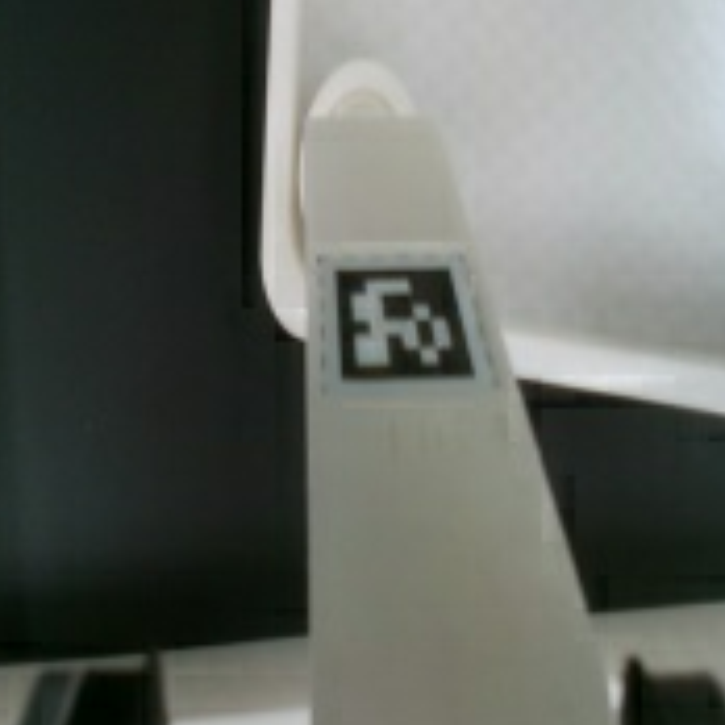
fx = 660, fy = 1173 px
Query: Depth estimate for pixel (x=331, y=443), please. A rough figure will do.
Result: 3in
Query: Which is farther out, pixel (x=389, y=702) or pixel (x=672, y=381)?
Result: Pixel (x=672, y=381)
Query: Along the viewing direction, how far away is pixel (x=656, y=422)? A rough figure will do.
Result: 8in
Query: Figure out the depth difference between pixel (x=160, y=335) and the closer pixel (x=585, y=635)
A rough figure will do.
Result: 5in
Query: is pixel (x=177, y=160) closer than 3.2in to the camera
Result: No
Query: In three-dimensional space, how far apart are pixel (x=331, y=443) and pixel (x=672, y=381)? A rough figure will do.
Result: 5in
